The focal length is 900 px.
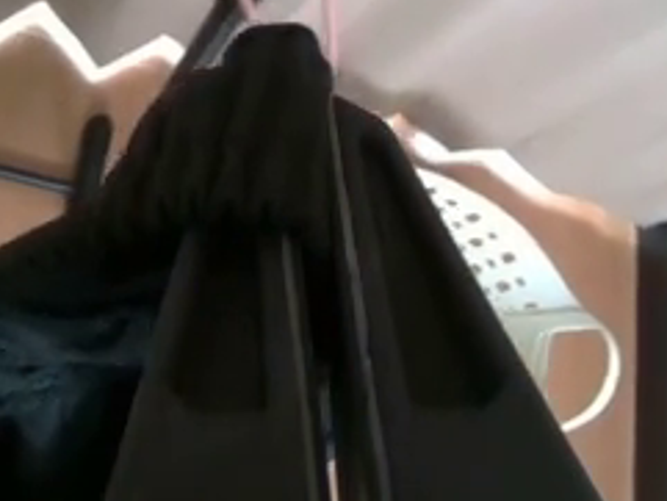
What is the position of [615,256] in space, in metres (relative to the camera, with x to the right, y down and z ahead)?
(0.497, 0.006, 1.674)

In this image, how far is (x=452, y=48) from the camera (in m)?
1.19

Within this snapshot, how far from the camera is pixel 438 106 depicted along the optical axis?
1.36 meters

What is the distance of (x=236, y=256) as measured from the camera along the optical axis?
0.321 ft

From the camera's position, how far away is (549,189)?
1606mm

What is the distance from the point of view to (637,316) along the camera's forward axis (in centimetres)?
165.2

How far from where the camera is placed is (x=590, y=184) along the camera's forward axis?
1546 mm

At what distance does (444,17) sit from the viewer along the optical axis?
1.11 meters

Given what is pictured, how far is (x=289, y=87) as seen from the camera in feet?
0.37

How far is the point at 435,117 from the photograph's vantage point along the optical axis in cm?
140.0

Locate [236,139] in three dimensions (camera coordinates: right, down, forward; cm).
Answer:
(-1.1, -1.3, 10.4)

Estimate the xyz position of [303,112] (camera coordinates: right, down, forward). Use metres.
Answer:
(-0.004, -0.017, 0.109)
